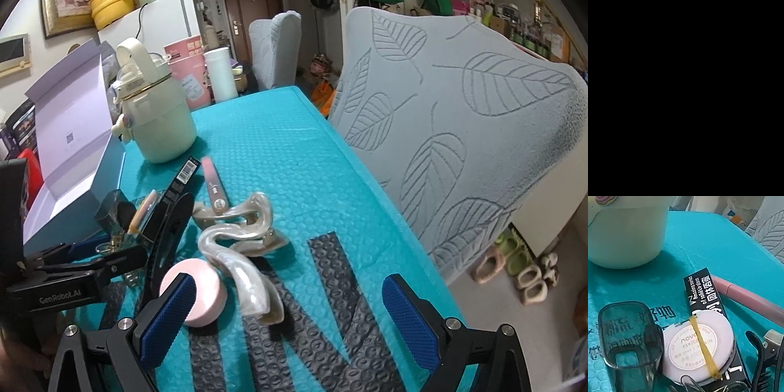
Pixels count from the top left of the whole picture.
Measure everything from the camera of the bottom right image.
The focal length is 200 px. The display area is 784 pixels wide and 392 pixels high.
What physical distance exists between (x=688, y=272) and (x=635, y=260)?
65 mm

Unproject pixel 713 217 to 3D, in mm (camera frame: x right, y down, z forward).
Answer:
(56, -163, 401)

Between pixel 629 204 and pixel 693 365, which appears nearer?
pixel 693 365

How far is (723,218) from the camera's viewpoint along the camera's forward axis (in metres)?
0.408

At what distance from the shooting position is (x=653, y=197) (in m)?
0.166

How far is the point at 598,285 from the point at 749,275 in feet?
0.602

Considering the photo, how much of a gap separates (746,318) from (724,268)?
88 millimetres

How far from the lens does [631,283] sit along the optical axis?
19.9 centimetres

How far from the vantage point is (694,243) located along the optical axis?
0.971 feet

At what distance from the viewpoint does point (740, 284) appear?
239 mm

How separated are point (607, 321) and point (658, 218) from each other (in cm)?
12.4

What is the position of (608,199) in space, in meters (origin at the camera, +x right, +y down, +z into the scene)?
(-0.062, -0.082, 0.147)

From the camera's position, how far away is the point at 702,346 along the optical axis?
0.119m

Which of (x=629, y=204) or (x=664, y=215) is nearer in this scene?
(x=629, y=204)

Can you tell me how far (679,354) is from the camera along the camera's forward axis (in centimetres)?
11.4

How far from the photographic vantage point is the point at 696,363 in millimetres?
111
